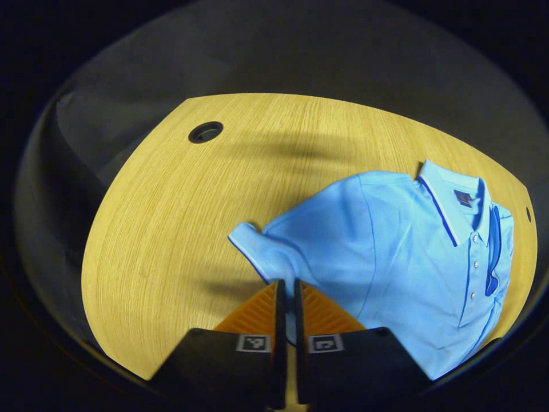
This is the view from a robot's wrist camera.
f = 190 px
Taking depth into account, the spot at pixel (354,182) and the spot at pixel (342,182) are twelve millimetres apart.
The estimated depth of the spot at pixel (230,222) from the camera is one hundred sixty-eight millimetres.
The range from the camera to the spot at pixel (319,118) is two hundred thirty millimetres.
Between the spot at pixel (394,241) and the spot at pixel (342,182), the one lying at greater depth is the spot at pixel (342,182).
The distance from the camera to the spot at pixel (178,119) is two hundred sixty-eight millimetres.
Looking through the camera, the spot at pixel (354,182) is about one hundred seventy-three millimetres away.
